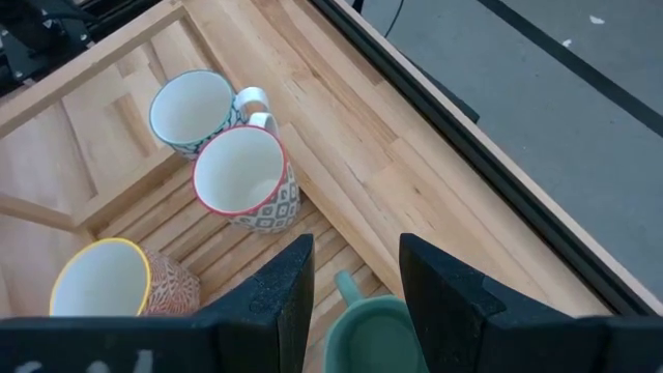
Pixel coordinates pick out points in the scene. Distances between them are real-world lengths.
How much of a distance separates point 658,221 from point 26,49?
1.682 meters

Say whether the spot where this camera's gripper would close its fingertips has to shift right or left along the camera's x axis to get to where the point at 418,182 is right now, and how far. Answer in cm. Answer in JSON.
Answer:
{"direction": "right", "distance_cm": 9.0}

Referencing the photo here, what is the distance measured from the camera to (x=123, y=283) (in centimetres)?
27.0

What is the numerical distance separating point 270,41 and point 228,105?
21.7 cm

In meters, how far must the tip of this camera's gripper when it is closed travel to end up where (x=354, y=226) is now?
0.257

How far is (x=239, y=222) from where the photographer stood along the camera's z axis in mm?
298

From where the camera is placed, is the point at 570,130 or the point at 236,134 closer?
the point at 236,134

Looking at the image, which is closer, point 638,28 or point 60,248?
point 60,248

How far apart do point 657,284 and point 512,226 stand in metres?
1.102

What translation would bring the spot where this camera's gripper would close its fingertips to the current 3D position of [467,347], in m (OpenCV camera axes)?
(0.016, 0.012, -0.045)

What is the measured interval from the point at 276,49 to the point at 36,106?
29.5cm

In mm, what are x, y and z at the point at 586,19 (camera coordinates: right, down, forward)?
(1093, -726, 1402)

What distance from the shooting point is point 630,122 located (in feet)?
3.988

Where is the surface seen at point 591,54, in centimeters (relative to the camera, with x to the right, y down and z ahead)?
(106.1, -55.2, 133.9)

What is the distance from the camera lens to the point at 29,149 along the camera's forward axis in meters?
0.471

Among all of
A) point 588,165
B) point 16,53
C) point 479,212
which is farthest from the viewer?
point 588,165

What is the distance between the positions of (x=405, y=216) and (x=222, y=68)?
331 millimetres

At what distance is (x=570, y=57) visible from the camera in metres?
1.349

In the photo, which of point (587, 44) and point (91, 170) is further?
point (587, 44)

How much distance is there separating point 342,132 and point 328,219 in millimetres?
117

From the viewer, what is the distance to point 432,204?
14.38 inches

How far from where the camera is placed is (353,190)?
384mm

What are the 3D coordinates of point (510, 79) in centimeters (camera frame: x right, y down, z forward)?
(73.8, -45.3, 135.2)

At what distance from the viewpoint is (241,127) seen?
0.986 ft

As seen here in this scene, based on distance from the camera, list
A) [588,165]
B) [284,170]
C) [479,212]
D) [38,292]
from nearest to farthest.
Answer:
[284,170], [479,212], [38,292], [588,165]

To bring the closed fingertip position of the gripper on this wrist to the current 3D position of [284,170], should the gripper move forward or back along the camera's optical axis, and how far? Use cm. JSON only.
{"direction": "forward", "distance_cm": 17.3}

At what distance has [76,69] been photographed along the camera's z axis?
275 mm
